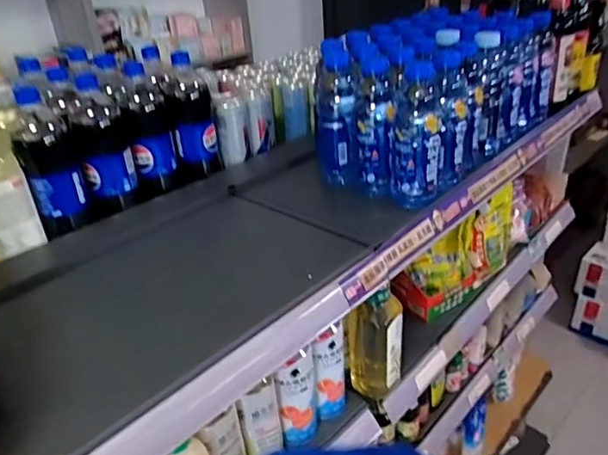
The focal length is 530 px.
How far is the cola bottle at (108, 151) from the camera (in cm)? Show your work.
Edge pixels: (83, 71), (120, 211)
Actual span ≈ 21.9 cm
Span in the image = √((120 - 83)² + (211 - 71)²) = 145 px
Distance = focal length · actual span / span in the image = 530 · 21.9 / 145 = 80.0 cm
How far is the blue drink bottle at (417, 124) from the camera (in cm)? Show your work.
Edge pixels: (422, 59), (413, 207)
Actual span ≈ 21.7 cm
Span in the image = √((422 - 413)² + (207 - 59)²) = 148 px
Distance = focal length · actual span / span in the image = 530 · 21.7 / 148 = 77.7 cm
